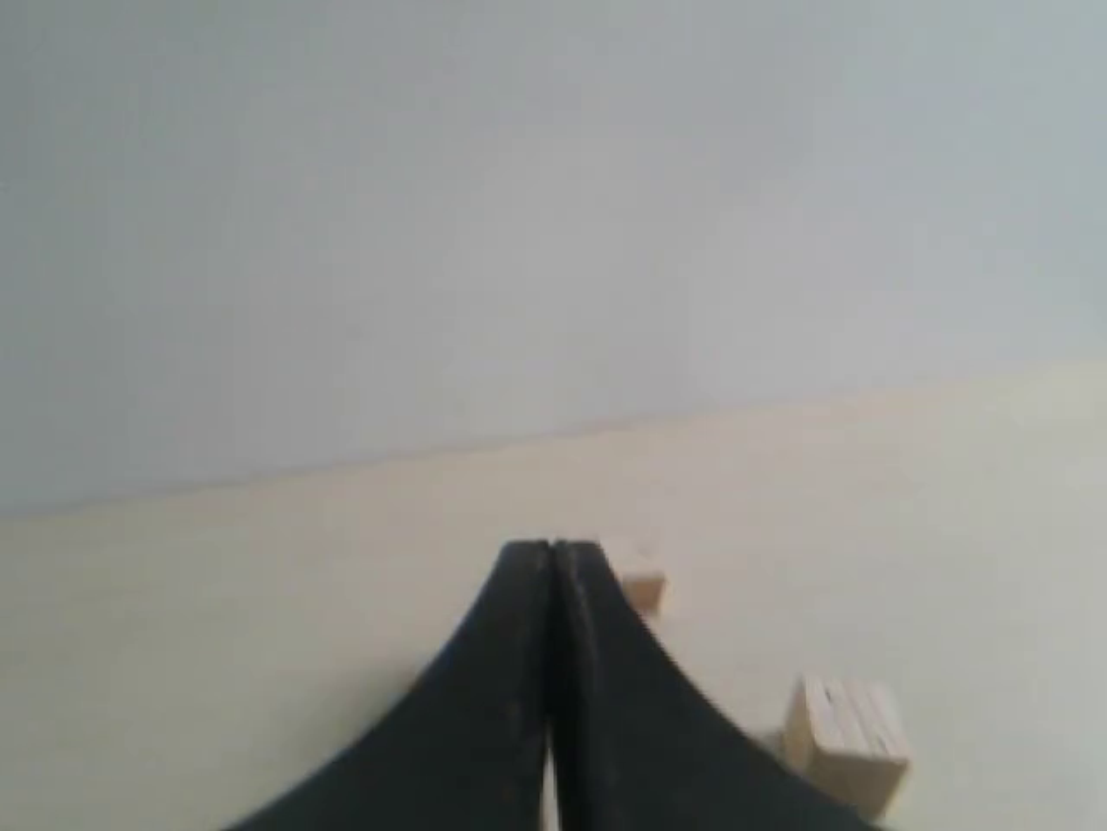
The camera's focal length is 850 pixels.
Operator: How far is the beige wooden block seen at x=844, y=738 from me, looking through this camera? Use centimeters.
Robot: Around 43.5 cm
